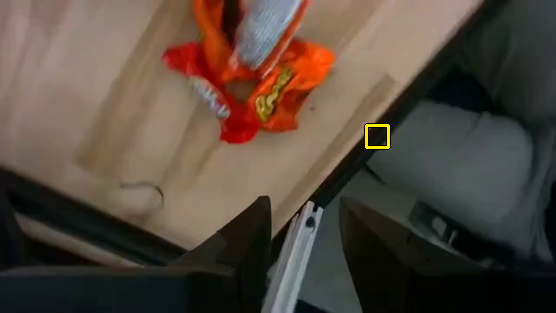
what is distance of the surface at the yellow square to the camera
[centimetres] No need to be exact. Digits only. 26
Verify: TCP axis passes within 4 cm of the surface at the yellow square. no
